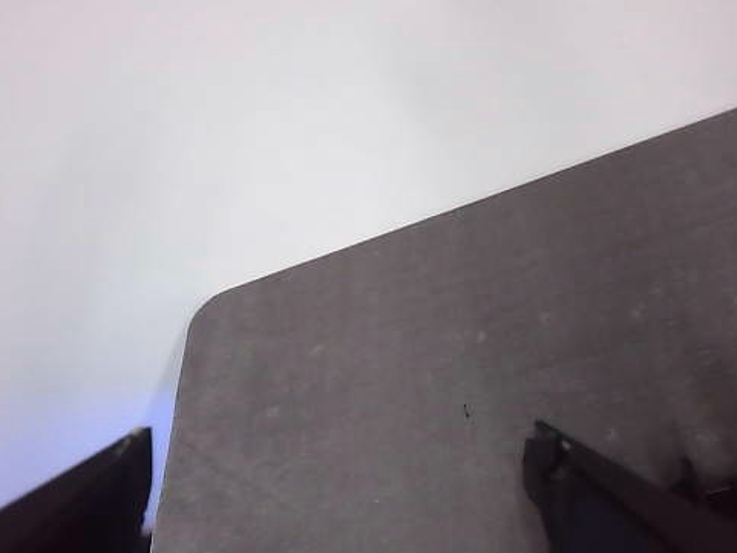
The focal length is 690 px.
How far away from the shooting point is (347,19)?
2.277 ft

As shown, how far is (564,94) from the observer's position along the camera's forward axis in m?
0.760

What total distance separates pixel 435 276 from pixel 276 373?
213 millimetres

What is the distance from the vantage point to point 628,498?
9.8 centimetres

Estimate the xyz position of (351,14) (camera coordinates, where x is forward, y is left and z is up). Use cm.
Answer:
(69.2, 1.7, 25.5)

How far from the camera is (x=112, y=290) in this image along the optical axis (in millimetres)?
915

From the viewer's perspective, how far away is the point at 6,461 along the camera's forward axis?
3.796ft

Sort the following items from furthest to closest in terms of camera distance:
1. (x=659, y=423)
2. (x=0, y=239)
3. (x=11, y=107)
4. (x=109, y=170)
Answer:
(x=0, y=239) > (x=109, y=170) > (x=11, y=107) > (x=659, y=423)

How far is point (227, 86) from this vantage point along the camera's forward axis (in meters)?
0.734

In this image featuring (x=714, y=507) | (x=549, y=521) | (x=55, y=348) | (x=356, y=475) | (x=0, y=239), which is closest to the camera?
(x=549, y=521)

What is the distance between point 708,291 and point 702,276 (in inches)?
0.78

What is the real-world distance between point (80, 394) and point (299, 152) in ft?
1.796

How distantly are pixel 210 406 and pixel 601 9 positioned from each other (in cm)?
58.7

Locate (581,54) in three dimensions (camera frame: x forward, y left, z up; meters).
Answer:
(0.730, -0.216, 0.225)

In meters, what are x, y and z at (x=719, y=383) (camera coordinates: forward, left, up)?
(0.584, -0.288, -0.089)

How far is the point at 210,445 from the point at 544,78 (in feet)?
1.742

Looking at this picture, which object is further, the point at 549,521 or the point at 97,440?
the point at 97,440

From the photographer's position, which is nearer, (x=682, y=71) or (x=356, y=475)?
(x=356, y=475)

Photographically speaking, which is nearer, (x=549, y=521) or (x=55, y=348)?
(x=549, y=521)

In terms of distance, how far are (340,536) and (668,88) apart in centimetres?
57.0

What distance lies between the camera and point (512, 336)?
696 millimetres

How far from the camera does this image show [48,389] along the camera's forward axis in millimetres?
1036

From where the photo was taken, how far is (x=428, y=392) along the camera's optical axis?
68.9 centimetres
